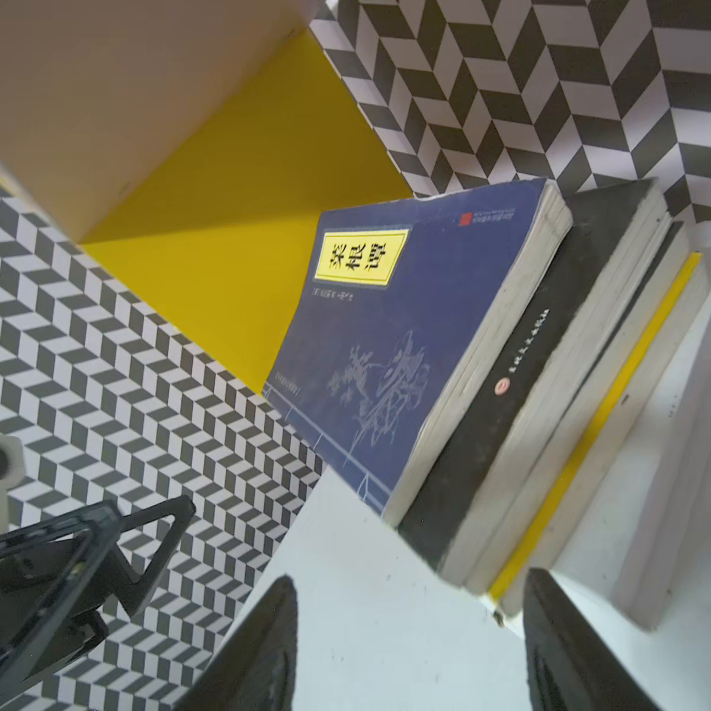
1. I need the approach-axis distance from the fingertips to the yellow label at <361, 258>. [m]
about 0.192 m
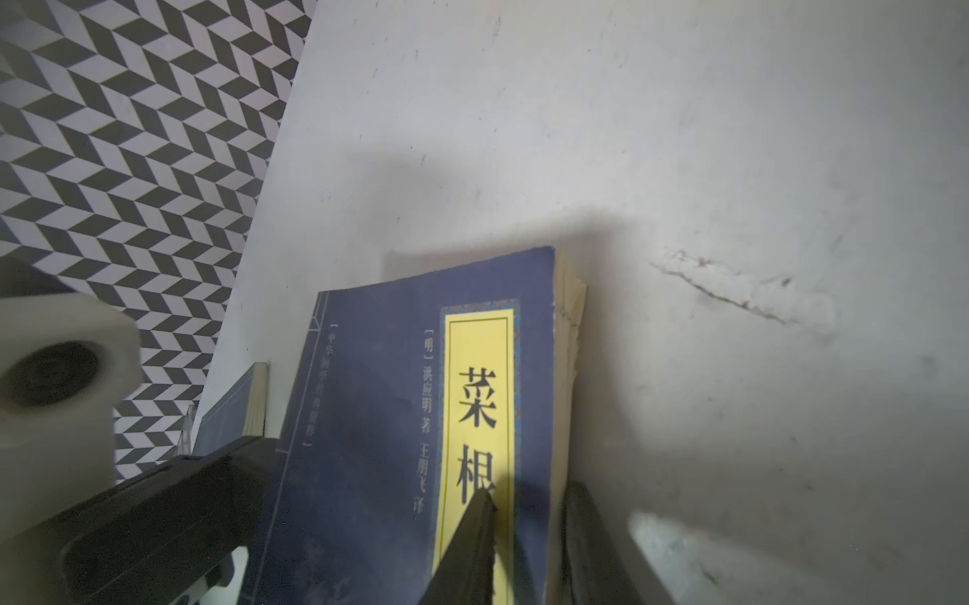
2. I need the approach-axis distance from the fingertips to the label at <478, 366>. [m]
about 0.024 m
